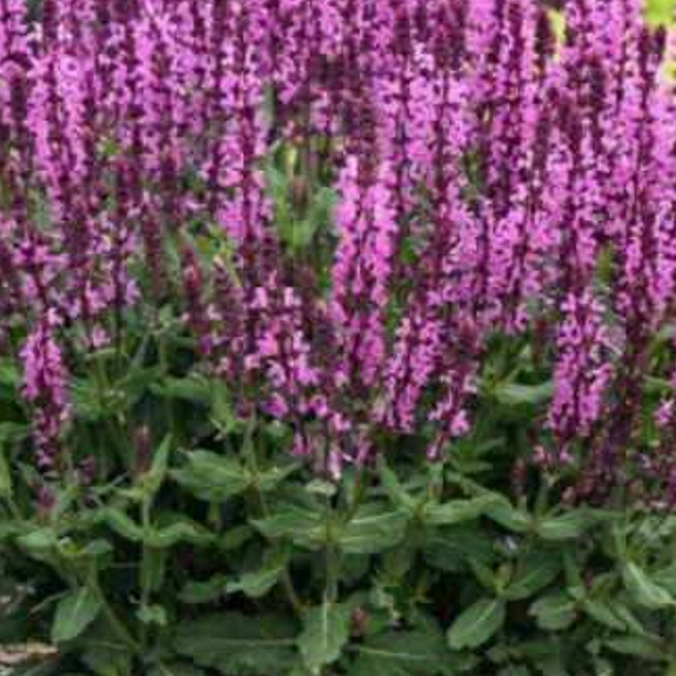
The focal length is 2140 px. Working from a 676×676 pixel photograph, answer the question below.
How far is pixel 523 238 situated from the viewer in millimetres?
3341

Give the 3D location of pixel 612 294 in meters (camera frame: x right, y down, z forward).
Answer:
(0.46, -0.07, 3.60)

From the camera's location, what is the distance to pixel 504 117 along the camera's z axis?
355 cm

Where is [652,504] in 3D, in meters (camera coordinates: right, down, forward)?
(0.52, 0.27, 3.51)

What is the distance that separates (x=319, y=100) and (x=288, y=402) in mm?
601

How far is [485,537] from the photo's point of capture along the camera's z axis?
11.9 ft

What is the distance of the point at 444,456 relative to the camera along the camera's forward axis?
136 inches

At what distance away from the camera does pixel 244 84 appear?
3.46 meters

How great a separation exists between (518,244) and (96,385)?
0.72m

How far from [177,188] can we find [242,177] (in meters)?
0.15

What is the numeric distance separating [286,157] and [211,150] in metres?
0.31

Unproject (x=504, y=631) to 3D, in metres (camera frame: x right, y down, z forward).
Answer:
(0.29, 0.51, 3.75)

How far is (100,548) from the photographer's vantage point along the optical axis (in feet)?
11.2

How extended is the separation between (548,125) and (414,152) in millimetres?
223

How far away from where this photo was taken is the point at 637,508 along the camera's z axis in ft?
11.5

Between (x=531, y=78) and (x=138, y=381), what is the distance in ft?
2.77

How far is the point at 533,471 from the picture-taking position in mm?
3740

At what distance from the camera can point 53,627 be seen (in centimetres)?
356
